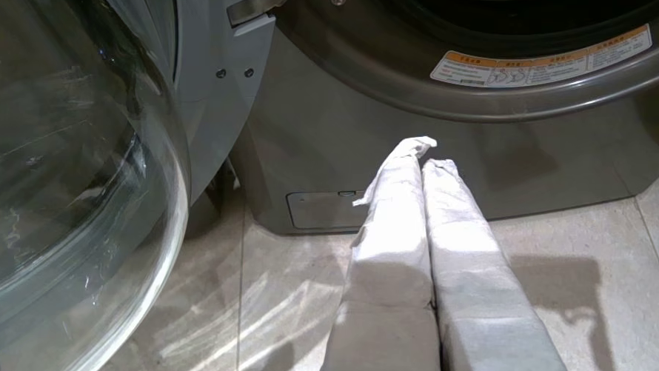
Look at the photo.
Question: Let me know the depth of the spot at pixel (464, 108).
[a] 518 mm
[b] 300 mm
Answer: a

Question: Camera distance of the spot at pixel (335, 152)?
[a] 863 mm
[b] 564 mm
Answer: b

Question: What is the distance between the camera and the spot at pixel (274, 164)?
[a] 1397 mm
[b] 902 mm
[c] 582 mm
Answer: c

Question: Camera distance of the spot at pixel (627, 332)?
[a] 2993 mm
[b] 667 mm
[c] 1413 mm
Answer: b

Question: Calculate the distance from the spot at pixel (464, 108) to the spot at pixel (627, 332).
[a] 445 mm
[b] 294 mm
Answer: a

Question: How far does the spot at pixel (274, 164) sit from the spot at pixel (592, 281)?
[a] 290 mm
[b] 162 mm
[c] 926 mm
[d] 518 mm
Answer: d

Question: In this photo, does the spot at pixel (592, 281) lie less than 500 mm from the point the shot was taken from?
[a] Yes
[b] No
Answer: b

